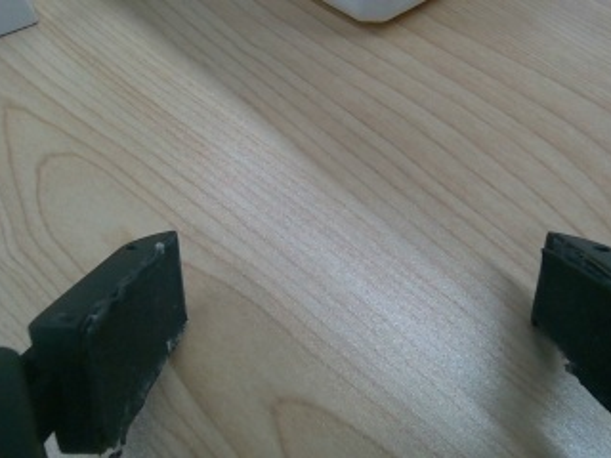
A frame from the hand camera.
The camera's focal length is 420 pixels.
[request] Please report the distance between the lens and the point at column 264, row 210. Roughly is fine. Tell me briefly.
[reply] 12 centimeters, roughly.
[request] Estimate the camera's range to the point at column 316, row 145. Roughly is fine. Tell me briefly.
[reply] Somewhere near 13 centimeters.
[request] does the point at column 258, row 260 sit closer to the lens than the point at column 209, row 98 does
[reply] Yes
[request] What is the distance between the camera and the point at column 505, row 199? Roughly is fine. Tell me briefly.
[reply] Maybe 11 centimeters.
